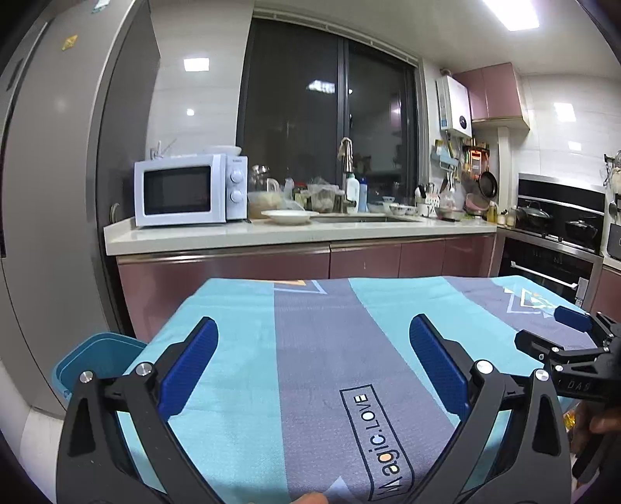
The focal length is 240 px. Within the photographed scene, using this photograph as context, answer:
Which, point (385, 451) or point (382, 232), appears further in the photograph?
point (382, 232)

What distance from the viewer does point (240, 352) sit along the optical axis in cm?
30.2

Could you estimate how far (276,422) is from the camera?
19.5cm

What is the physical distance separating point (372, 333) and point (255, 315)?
20.0 centimetres

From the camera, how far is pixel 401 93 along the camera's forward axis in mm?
1702

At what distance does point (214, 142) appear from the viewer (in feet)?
3.678

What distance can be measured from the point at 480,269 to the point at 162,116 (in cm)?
232.3

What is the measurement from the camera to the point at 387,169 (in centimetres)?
182.7

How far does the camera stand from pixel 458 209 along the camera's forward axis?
1.526 metres

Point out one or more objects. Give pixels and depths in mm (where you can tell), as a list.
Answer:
- open blue plastic bin (97,361)
- soft teal-and-grey striped tablecloth (248,349): 311 mm

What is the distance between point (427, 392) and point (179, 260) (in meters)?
0.701

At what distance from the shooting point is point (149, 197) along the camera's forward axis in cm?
74.7

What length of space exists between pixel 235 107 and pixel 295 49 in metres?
0.697

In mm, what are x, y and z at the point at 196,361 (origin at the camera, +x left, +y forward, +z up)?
(51, 89, -48)

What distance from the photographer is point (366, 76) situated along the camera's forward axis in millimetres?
1519

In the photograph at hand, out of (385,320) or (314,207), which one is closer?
(385,320)

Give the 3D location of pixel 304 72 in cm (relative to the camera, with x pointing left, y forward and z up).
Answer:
(5.3, 131.9, 123.6)
